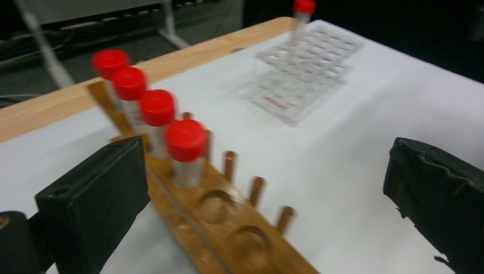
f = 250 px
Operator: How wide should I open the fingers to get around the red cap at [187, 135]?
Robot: It measures about 0.019 m.
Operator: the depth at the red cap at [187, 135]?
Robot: About 0.123 m from the camera.
